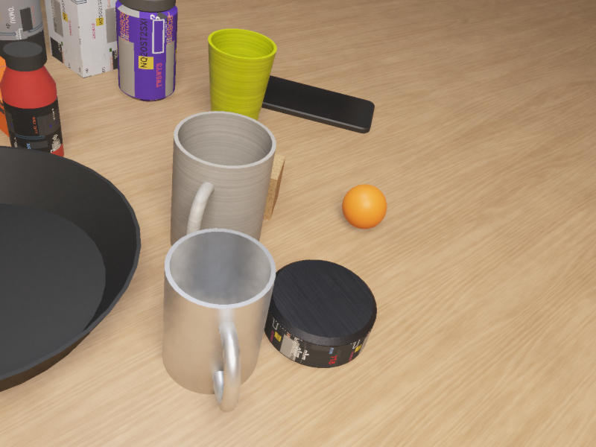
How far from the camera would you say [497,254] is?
1.804 ft

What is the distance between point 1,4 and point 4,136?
0.502 feet

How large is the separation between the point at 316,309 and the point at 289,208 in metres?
0.160

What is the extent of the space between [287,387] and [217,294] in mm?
84

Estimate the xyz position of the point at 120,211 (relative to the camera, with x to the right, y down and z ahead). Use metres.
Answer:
(-0.142, -0.009, 0.447)

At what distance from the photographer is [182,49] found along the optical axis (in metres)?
0.765

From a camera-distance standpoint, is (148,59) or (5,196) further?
(148,59)

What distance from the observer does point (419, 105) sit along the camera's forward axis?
0.763m

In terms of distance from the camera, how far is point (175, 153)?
0.418 m

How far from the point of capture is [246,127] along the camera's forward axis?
0.459m

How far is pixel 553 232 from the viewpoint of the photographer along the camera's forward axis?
0.594m

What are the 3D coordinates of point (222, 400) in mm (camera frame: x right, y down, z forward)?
(-44, 104, 329)

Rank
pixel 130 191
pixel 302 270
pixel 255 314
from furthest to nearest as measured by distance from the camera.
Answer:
1. pixel 130 191
2. pixel 302 270
3. pixel 255 314

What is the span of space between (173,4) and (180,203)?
0.898ft

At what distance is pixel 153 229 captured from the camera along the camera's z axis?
0.493m

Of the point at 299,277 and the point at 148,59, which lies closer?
the point at 299,277

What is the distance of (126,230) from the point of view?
17.15 inches
